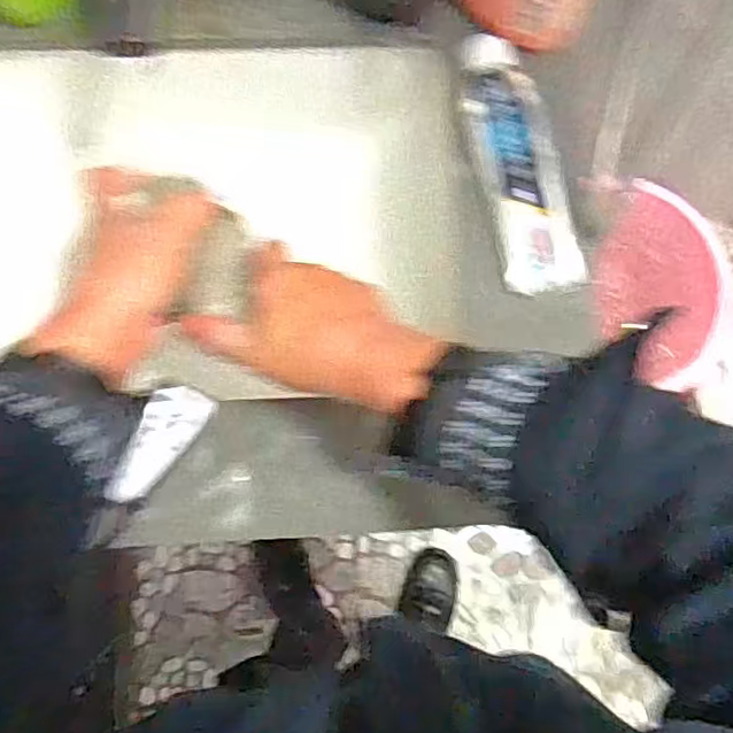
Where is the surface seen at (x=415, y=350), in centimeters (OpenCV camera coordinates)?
(2.6, -0.8, 36.4)

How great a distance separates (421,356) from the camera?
0.363 meters

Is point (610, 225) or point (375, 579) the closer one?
point (610, 225)

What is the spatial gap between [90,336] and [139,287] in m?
0.039

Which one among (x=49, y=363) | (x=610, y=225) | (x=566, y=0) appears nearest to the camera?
(x=49, y=363)

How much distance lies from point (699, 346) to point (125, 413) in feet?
2.988

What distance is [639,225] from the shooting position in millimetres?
1014

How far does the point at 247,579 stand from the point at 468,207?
2.847 feet

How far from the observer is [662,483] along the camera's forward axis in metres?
0.286

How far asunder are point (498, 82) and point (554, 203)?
9.9cm

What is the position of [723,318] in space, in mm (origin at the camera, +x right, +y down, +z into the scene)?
(531, -71, 1016)

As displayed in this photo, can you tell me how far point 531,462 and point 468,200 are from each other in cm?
29.5

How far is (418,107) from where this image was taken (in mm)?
582

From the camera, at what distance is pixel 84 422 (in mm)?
344

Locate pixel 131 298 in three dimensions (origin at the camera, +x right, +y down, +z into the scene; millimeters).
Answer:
(-122, -36, 387)

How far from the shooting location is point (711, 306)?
102.6 centimetres

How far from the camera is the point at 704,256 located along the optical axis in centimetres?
101.6

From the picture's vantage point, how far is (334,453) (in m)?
0.502

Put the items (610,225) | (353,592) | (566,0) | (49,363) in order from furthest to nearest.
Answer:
(353,592) > (610,225) > (566,0) > (49,363)

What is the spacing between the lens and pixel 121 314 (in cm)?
38.1

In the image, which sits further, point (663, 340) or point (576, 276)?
point (663, 340)

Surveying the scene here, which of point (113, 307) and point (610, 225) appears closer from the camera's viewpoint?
point (113, 307)

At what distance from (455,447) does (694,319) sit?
840mm
